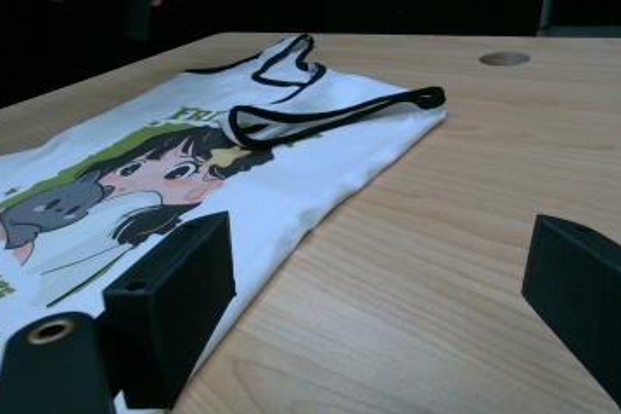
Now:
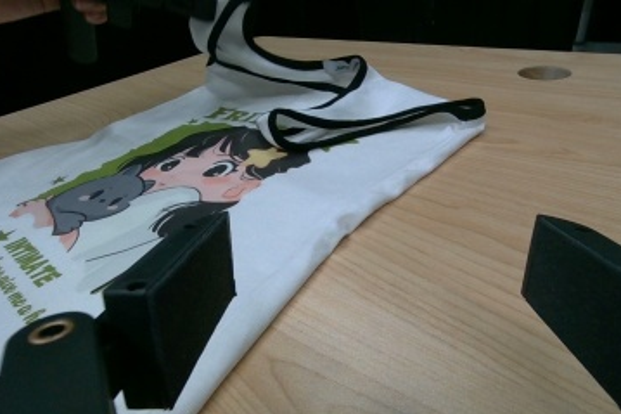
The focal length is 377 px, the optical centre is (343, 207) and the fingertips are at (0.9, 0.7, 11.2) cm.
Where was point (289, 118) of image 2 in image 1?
[250, 115]
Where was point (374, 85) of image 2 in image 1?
[336, 78]
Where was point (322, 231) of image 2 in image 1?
[285, 227]
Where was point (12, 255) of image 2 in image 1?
out of view
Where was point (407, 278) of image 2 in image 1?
[369, 269]
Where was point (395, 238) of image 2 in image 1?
[357, 230]
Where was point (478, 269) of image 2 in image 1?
[439, 256]
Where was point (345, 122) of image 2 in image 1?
[307, 115]
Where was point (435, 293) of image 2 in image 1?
[397, 283]
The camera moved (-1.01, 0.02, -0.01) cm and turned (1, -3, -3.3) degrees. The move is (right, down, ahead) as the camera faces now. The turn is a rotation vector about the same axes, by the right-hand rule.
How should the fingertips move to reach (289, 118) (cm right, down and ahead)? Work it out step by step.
Match in image 1: (250, 115)
Lens distortion: small
Without the rotation = (250, 115) rotated by (-1, 3, 3.3) degrees = (276, 118)
Shift in x = 276 - 289 = -13 px
Pixels from centre = 276 - 343 = -67 px
Depth = (focal length · move right - pixels from centre · move ahead) / shift = (377 · (-1.01) - (-67) · (-0.01)) / (-13) = (-380.77 - 0.67) / (-13) = -381.44 / (-13) = 29.3 cm
Right of the camera = (x - centre x) · depth / focal length = (289 - 343) · 29.3 / 377 = -4.2 cm
Down from the camera = (y - centre y) · depth / focal length = (118 - 207) · 29.3 / 377 = -6.9 cm
From the fingertips = (right, down, depth) - fingertips = (-4.2, -6.9, 29.3) - (0.9, 0.7, 11.2) = (-5.1, -7.6, 18.1) cm
Is that point where the fingertips would close? no
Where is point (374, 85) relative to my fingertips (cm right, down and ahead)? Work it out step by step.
Match in image 1: (336, 78)
Lens distortion: small, but there's too little parallax to triangulate reliably
Depth by eye ≈ 35.0 cm
Right of the camera = (x - centre x) · depth / focal length = (374 - 343) · 35.0 / 377 = 2.9 cm
Down from the camera = (y - centre y) · depth / focal length = (85 - 207) · 35.0 / 377 = -11.3 cm
From the fingertips = (right, down, depth) - fingertips = (2.9, -11.3, 35.0) - (0.9, 0.7, 11.2) = (2.0, -12.0, 23.8) cm
Is that point where the fingertips would close? no
